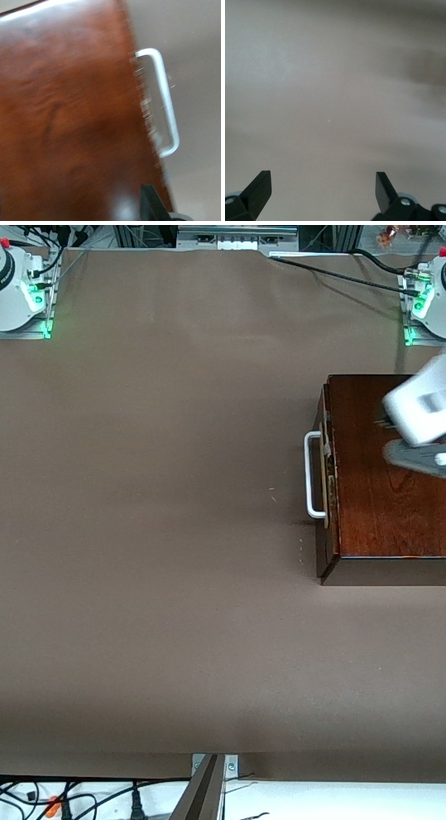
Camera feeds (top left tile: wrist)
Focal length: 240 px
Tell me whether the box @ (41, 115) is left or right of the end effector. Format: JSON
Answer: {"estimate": "left"}
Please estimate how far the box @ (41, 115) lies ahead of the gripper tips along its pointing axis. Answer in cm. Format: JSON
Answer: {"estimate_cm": 12.8}
